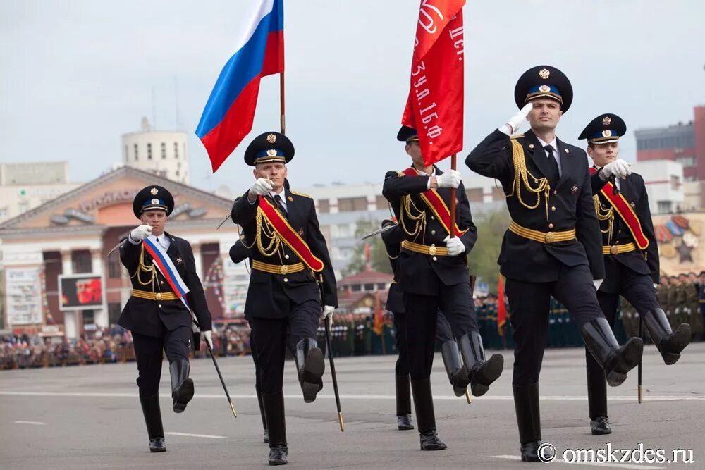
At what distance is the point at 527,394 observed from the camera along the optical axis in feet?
28.8

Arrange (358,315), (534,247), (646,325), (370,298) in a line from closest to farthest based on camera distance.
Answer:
(534,247) → (646,325) → (358,315) → (370,298)

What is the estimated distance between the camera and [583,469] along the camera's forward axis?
8.18 meters

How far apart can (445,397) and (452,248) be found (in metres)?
6.97

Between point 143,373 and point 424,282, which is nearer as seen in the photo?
point 424,282

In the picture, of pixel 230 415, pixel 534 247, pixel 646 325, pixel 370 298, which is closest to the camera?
pixel 534 247

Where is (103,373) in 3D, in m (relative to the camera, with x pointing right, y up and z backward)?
(-7.25, -4.02, -41.69)

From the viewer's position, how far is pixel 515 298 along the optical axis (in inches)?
350

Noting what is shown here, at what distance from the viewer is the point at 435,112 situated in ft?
34.0

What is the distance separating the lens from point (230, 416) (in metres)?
15.9

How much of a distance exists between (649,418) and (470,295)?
7.05 ft

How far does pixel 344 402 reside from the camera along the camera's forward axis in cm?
1720

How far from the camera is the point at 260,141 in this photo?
33.0 ft

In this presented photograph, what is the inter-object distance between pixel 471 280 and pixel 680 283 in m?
19.0

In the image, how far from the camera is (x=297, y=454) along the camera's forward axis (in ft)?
34.7

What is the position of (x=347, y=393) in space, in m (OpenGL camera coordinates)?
(-0.07, -2.12, -19.16)

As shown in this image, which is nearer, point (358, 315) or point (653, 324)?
point (653, 324)

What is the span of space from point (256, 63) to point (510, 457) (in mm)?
4454

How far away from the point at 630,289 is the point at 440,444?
1.95 meters

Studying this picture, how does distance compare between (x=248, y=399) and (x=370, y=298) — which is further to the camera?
(x=370, y=298)

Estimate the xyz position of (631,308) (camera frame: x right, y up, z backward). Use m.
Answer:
(5.66, -1.49, -29.08)

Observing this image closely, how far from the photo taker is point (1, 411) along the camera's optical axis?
67.7 ft

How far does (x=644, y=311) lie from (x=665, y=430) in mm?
946
